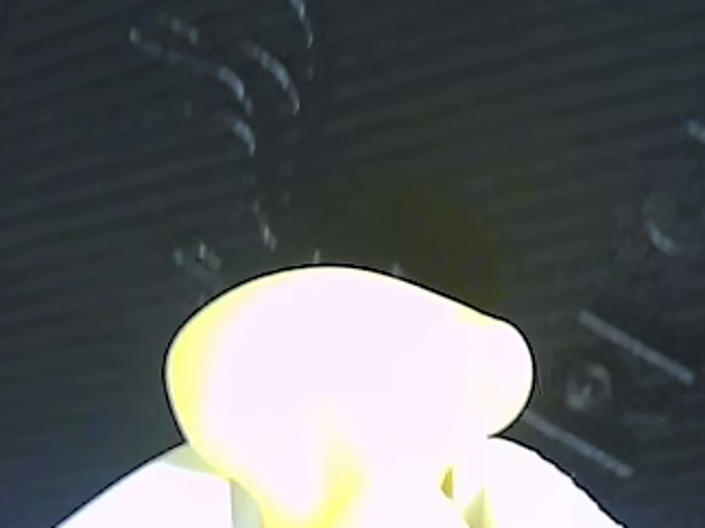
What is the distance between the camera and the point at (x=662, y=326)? 0.114 m from the camera.
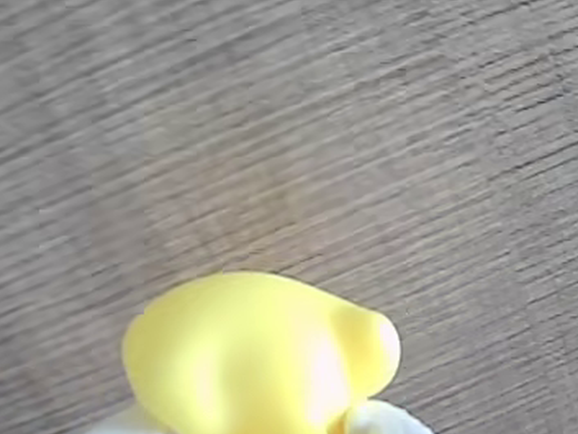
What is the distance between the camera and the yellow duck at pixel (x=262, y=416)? 0.104 m from the camera.
